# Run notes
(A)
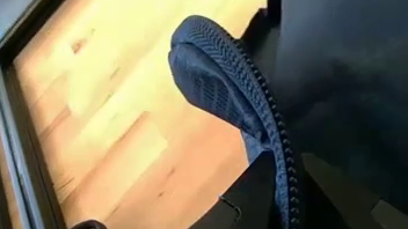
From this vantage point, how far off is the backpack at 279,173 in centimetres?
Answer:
8.3
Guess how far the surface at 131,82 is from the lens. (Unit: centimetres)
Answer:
33.6
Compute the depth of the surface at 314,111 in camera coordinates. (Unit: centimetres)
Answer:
14.1
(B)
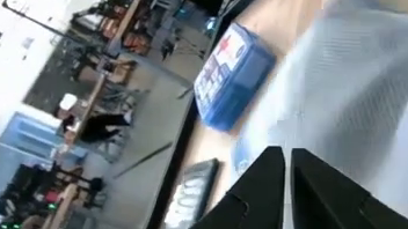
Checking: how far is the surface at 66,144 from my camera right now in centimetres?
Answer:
495.4
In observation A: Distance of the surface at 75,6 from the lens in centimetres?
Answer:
44.5
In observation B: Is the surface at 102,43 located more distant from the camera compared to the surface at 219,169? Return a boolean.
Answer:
true
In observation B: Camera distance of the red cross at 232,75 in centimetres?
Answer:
52.0
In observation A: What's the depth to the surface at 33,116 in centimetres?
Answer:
41.2
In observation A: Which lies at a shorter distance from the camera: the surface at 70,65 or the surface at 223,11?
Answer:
surface at 223,11
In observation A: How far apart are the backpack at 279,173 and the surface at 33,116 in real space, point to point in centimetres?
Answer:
38.1
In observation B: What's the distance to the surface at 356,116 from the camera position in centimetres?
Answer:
29.3
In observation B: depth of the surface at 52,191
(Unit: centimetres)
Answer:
393.0
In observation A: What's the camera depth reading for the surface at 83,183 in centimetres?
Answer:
32.5
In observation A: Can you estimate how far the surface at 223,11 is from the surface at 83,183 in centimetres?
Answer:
18.1
